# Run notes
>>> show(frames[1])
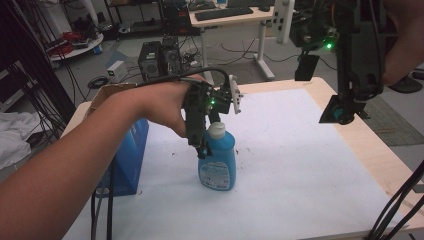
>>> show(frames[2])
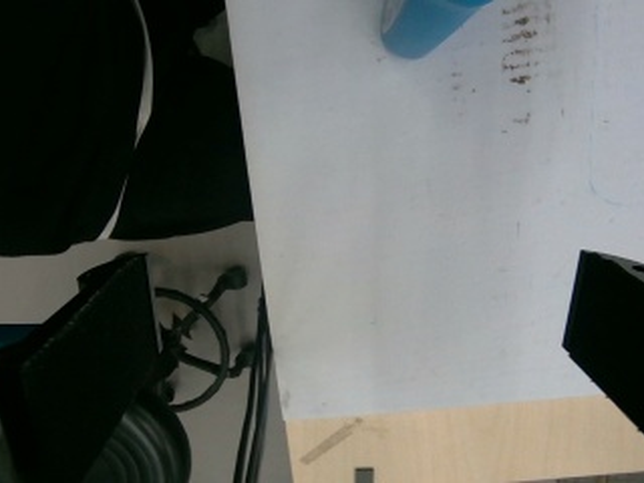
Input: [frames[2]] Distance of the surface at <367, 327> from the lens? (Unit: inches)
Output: 16.8
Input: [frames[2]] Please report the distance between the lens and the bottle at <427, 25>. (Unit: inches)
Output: 10.5
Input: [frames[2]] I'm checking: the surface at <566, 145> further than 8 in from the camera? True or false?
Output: True
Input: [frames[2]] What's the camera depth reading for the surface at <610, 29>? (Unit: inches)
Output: 14.2
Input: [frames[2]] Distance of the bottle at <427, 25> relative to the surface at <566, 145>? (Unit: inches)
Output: 7.7
